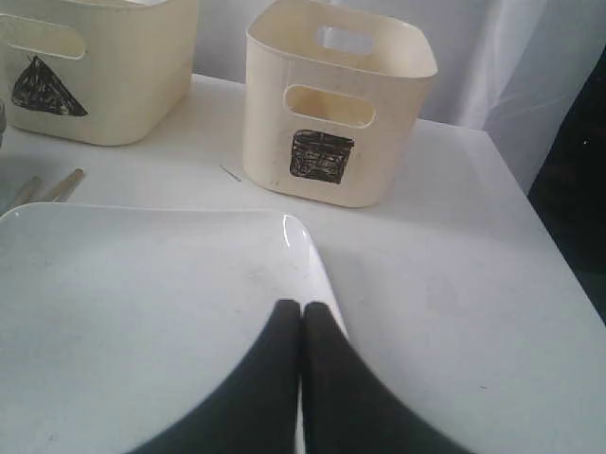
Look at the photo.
| farther one between the point at (252,301) and the point at (424,417) | the point at (252,301) |
| nearest to cam (the point at (222,399)|the square plate near (142,284)) | the point at (222,399) |
| the point at (99,192) distance from lens | 0.427 m |
| the point at (568,319) depth (from camera) | 0.383 m |
| lens-to-point at (480,306) distance | 0.379 m |
| the point at (556,375) depth | 0.332 m |
| point-to-point distance the square plate near (142,284)–the point at (556,375) | 0.302 m |
